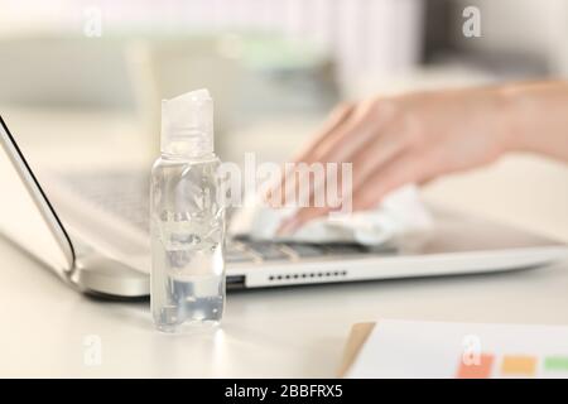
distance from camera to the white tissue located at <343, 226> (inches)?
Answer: 36.9
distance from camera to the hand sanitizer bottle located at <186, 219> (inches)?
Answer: 32.8
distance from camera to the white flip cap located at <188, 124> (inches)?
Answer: 31.5
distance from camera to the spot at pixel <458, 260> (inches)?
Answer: 36.4
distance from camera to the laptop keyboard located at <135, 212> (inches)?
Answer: 39.8
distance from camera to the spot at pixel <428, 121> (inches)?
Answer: 41.2
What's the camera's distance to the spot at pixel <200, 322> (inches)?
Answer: 32.8
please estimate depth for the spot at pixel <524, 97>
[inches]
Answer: 43.1
